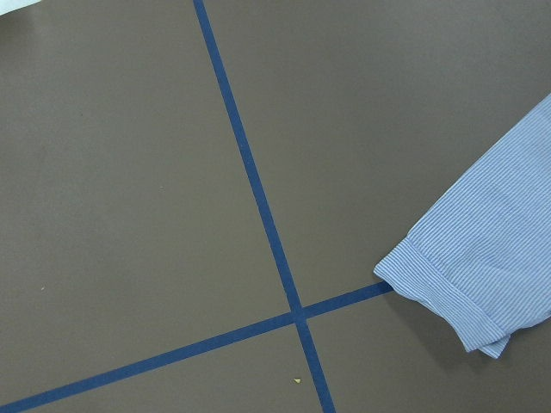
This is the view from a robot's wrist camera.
depth from camera for the point at (259, 108)
Tell me briefly.
=> Roughly 388 mm.
Depth reading at the point at (422, 231)? Answer in a sentence.
=> It's roughly 349 mm from the lens.
Depth reading at the point at (294, 124)? Answer in a sentence.
=> The depth is 382 mm.
